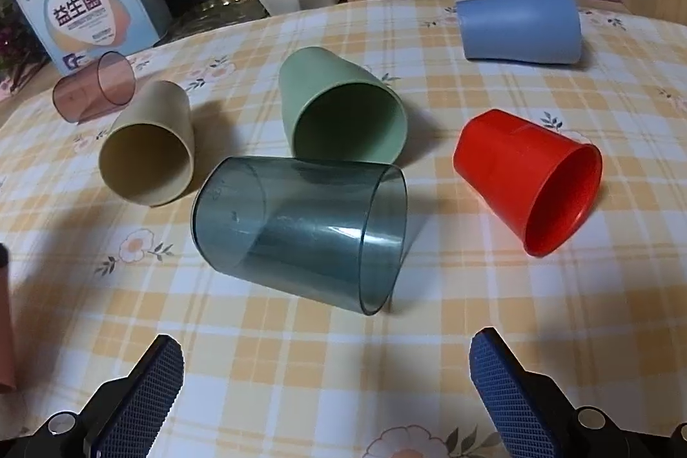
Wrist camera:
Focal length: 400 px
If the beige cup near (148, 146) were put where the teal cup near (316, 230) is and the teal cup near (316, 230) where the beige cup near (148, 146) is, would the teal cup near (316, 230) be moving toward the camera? No.
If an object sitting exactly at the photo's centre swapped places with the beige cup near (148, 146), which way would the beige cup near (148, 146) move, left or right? Right.
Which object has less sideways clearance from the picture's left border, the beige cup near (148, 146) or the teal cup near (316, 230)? The beige cup.
